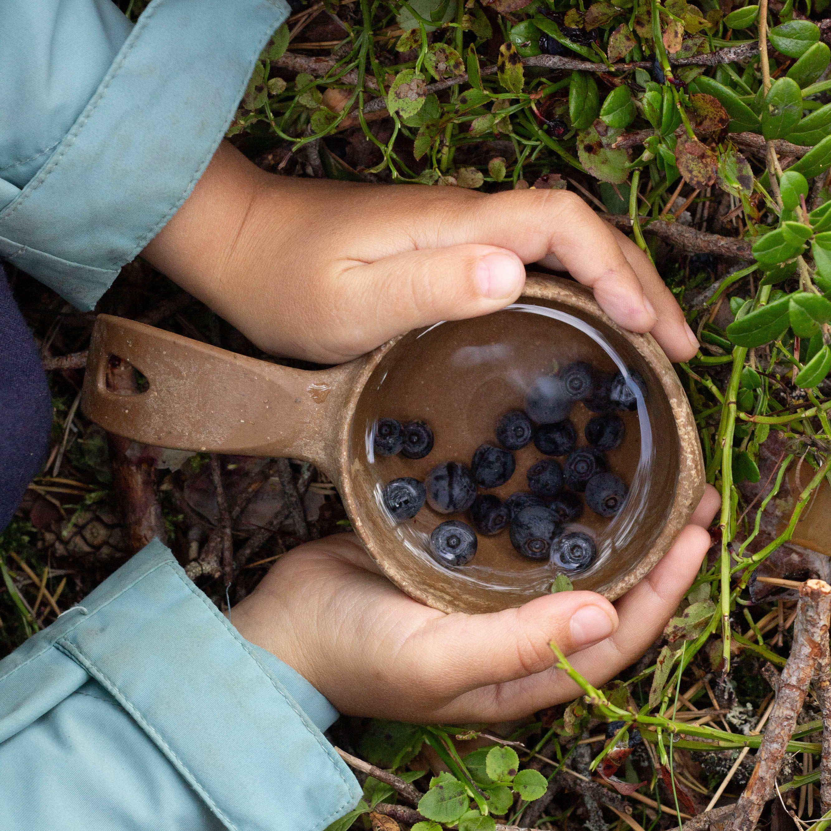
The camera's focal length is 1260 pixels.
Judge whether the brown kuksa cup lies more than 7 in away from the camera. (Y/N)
Y.

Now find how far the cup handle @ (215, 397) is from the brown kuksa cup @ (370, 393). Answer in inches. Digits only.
1.7

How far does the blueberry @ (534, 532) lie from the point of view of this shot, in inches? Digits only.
14.4

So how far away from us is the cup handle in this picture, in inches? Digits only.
12.9

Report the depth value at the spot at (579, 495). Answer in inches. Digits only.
14.8

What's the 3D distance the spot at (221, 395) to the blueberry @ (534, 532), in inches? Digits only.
3.9

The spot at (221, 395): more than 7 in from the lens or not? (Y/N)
Y.

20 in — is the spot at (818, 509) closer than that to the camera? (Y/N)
Y.

